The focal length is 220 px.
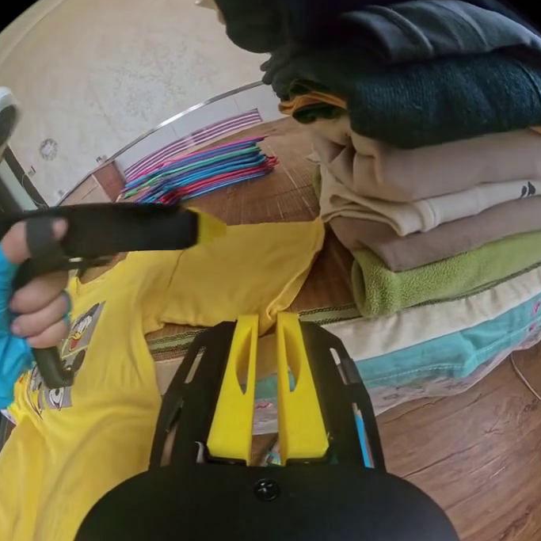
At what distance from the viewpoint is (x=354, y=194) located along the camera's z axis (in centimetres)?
23.1

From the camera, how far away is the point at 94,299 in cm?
38.8

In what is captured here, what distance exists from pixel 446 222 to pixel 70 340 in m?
0.58

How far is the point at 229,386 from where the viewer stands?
2.75 inches

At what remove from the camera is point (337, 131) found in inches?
7.54

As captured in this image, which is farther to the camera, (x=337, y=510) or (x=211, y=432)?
(x=211, y=432)

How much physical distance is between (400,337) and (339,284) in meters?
0.09

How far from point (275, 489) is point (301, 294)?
0.707 ft

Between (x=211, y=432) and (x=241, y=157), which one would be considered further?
(x=241, y=157)

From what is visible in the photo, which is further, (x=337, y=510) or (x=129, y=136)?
(x=129, y=136)

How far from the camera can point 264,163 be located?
1.907 feet

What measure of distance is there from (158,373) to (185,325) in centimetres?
6.7

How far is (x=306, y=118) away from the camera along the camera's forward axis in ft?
0.64

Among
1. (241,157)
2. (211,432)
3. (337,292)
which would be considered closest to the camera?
(211,432)

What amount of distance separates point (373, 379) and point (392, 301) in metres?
0.08

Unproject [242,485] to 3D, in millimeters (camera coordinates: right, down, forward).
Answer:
(-7, 50, 35)

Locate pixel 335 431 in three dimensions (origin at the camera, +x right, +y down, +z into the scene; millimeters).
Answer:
(21, 49, 55)

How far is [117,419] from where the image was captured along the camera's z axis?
6.94 inches

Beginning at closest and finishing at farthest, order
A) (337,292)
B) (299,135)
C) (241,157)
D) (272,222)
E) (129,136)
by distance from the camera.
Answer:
1. (337,292)
2. (272,222)
3. (241,157)
4. (299,135)
5. (129,136)

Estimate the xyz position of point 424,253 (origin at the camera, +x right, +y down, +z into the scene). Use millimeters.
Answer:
(133, -21, 168)

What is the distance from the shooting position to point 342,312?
0.21 metres

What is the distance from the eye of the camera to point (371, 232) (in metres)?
0.20

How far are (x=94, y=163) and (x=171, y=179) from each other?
7.897 ft
